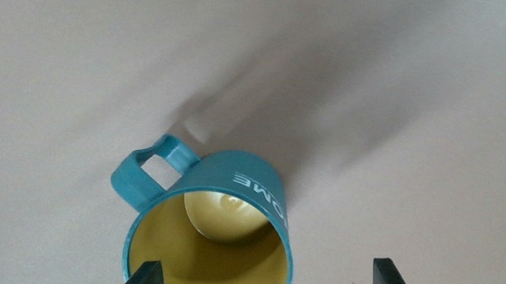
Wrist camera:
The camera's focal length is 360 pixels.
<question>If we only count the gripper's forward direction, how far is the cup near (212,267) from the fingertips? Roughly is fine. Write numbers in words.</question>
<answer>sixty-four millimetres</answer>
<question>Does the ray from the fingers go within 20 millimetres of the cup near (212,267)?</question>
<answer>no</answer>
